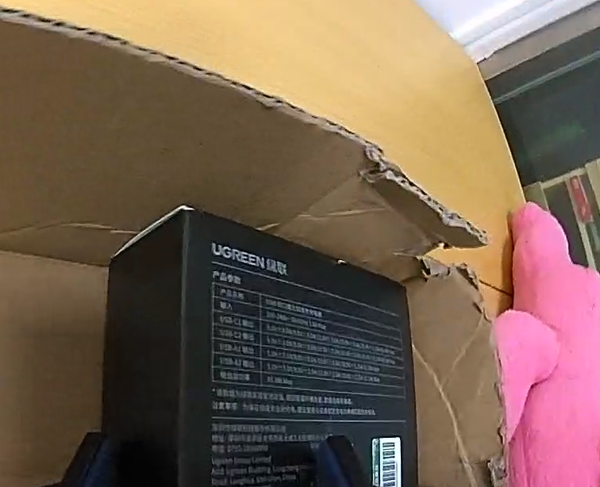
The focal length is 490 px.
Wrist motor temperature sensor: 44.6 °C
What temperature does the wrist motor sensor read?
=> 44.6 °C
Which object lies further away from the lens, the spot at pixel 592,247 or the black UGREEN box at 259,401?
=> spot at pixel 592,247
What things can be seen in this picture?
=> A black UGREEN box, an open cardboard box with a torn edge, a pink fuzzy object, a yellowish wooden surface and dark gripper tips.
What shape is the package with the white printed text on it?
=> It is a rectangular box with flat sides and straight edges.
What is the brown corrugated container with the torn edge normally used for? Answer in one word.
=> Packaging
